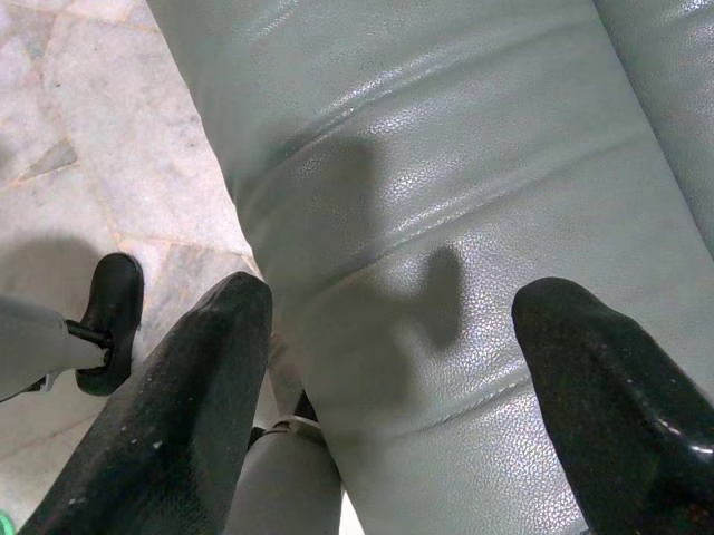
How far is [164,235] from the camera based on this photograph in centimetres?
64.7

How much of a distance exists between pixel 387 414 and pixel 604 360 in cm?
12.0

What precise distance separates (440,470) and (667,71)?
194 millimetres

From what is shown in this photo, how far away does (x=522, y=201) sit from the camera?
17.1 centimetres

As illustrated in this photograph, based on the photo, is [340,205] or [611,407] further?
[340,205]

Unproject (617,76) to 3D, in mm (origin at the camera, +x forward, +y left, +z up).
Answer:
(189, -109, 77)

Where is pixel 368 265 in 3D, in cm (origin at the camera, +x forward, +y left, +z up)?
(17.4, -0.5, -0.2)

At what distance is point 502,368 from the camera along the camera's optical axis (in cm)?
17.0

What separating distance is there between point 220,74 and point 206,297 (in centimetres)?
12.6

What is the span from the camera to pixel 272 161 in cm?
18.2

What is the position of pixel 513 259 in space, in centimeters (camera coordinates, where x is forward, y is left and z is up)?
(17.0, -5.9, 0.1)

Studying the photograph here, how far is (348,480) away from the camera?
19.7cm

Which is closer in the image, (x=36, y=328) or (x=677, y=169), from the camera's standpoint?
(x=677, y=169)

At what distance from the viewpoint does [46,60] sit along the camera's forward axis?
66.4 cm

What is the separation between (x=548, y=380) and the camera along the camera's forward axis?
0.09 meters

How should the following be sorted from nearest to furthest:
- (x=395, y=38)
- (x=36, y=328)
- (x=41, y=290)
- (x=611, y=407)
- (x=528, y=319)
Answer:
(x=611, y=407) → (x=528, y=319) → (x=395, y=38) → (x=36, y=328) → (x=41, y=290)

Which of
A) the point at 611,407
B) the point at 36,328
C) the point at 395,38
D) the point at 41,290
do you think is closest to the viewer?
the point at 611,407

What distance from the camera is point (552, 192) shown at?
0.17 m

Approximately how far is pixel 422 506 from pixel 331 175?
0.13 meters

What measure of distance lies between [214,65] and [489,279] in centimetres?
14.0

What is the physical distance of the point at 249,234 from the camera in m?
0.20

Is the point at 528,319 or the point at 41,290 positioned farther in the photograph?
the point at 41,290

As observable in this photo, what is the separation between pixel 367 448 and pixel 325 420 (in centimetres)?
2.3
